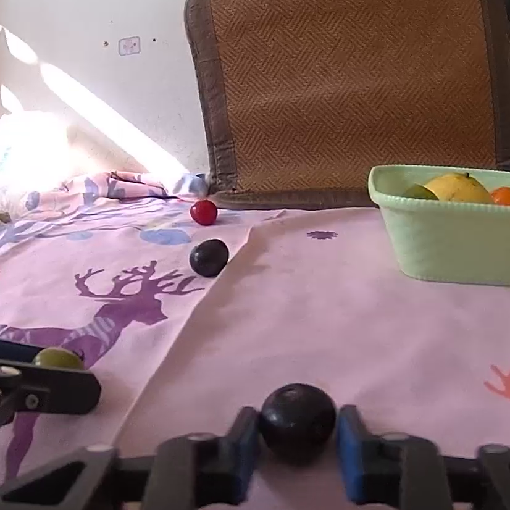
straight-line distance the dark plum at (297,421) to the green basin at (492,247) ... 18 centimetres
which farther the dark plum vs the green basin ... The green basin
